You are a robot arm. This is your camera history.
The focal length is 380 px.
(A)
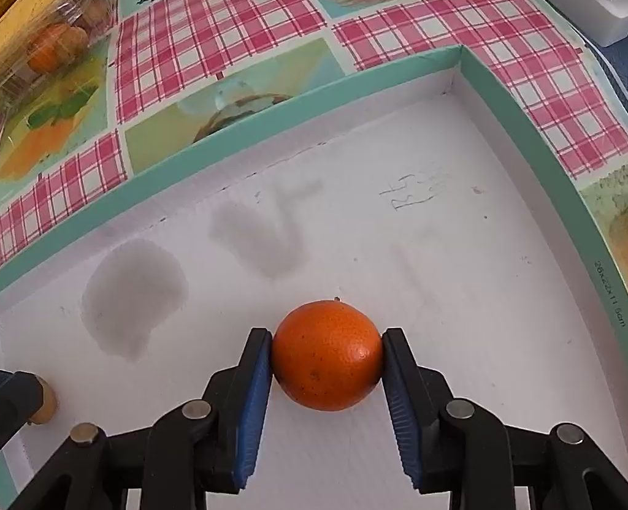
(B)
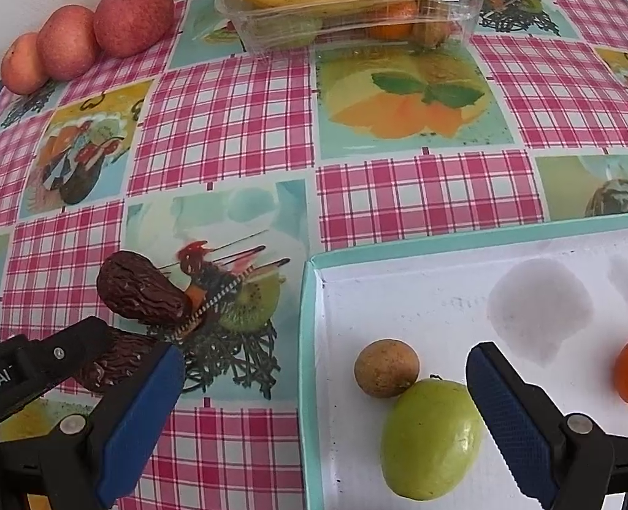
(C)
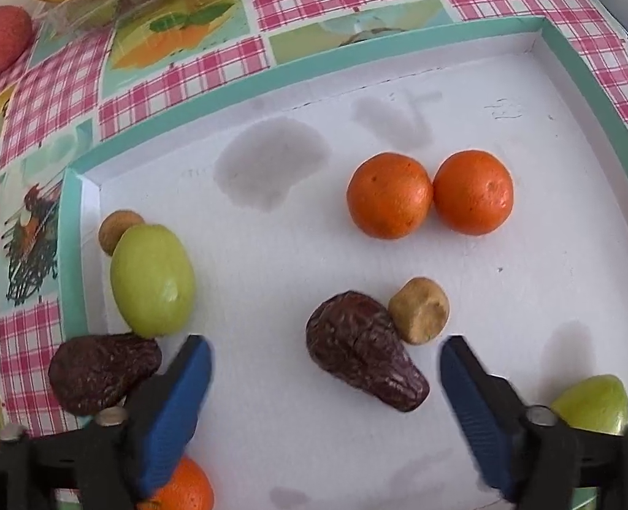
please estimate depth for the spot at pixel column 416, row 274 Depth: 0.16 metres.
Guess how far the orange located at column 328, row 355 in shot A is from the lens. Looks like 0.10 metres.
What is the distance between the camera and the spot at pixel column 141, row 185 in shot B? I'd estimate 0.22 metres.
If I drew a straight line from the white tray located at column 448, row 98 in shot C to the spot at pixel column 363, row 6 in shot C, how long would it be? Close to 0.08 metres.
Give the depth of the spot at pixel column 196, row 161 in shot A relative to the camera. Looks like 0.14 metres.
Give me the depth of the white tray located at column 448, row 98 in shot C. 0.18 metres.
